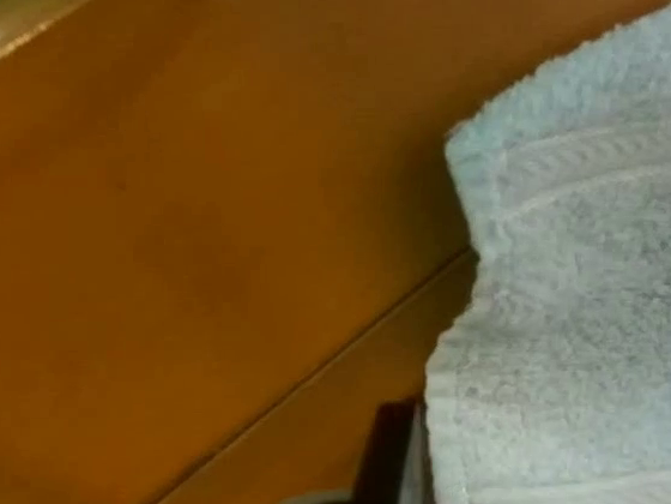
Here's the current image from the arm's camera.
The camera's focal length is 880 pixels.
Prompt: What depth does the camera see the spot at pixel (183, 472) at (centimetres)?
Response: about 19.0 centimetres

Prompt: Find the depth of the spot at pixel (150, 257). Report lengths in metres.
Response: about 0.175 metres

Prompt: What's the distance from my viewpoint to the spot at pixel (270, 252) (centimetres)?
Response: about 18.3 centimetres

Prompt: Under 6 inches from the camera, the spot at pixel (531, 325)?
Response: no

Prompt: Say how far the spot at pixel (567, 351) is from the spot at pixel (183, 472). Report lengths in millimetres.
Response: about 89 millimetres

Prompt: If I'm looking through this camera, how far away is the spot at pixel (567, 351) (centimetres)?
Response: about 20.2 centimetres

